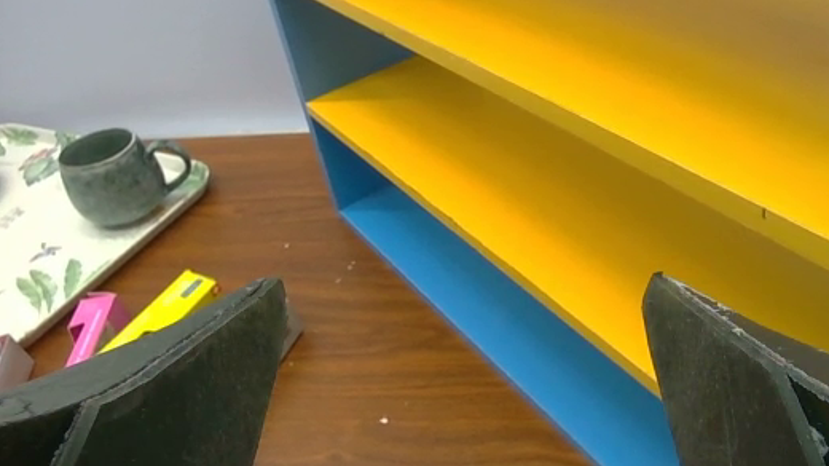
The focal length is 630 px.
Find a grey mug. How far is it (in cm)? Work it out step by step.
Location: (113, 181)
Opposite edges: (70, 199), (177, 145)
Size in pixels = sqrt((177 - 70)**2 + (199 - 145)**2) = 120 px
Physical size ~ 12.0 cm
Distance from the camera = focal length * physical size / size in pixels = 630 * 12.0 / 120 = 63.0 cm
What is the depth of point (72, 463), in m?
0.07
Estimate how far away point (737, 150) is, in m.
0.24
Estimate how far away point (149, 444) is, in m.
0.09
